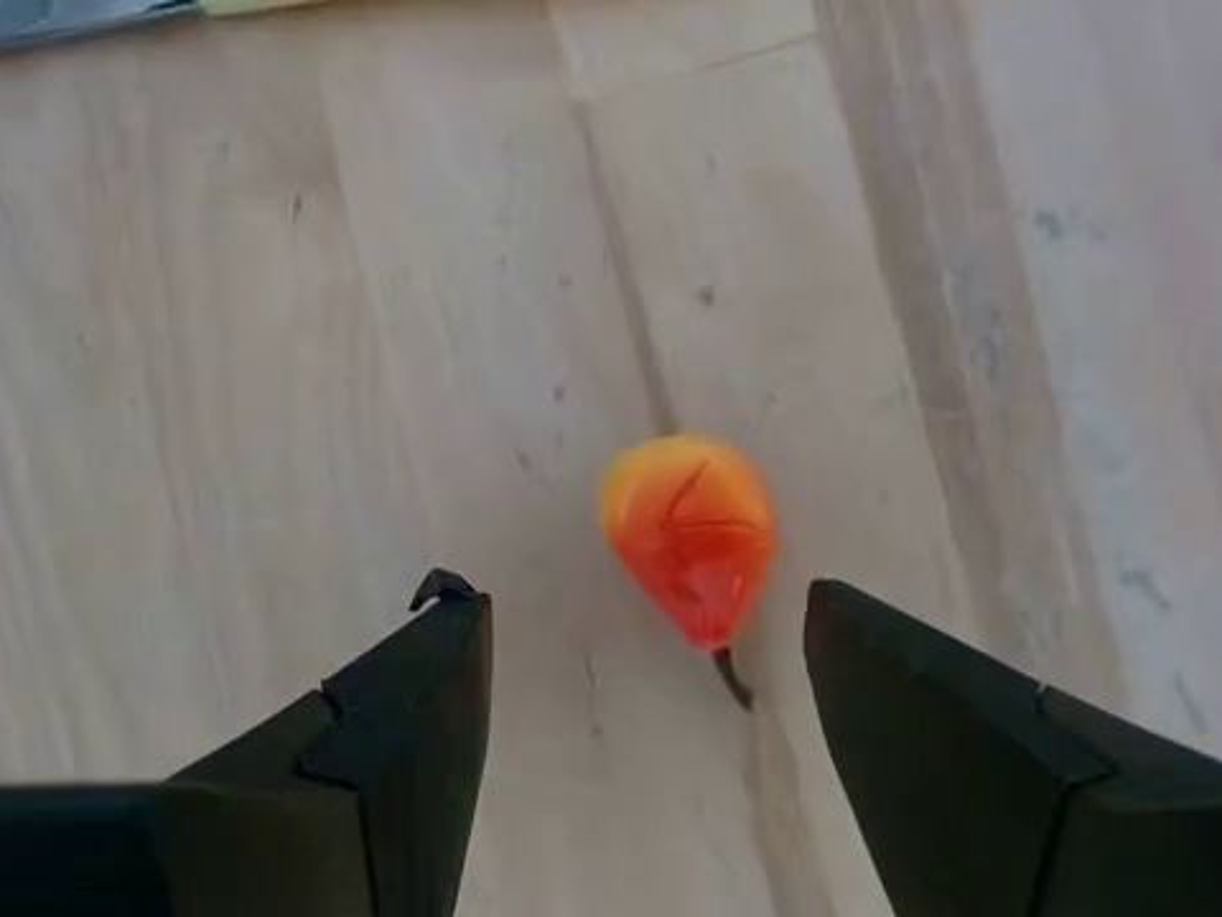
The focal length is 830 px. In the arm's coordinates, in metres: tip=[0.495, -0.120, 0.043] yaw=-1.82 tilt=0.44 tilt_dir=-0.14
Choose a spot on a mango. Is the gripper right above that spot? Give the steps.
Mango: pixel (693, 533)
Going straight down, the gripper lands at: (640, 599)
Offset right in the picture: about 0.007 m
Offset up in the picture: about 0.011 m
Picture right, in the arm's axes = (cos(yaw), sin(yaw)) = (cos(-1.82), sin(-1.82)) = (-0.247, -0.969)
Picture up, in the arm's axes = (-sin(yaw), cos(yaw)) = (0.969, -0.247)
Move = offset right * picture right + offset up * picture up = 0.007 * (-0.247, -0.969) + 0.011 * (0.969, -0.247) = (0.009, -0.009) m
Goal = tip + move = (0.495, -0.120) + (0.009, -0.009) = (0.504, -0.129) m
Length of the move = sqrt(0.009^2 + (-0.009)^2) = 0.013 m
Lined up (within 0.02 m)? 0.013 < 0.02, so yes
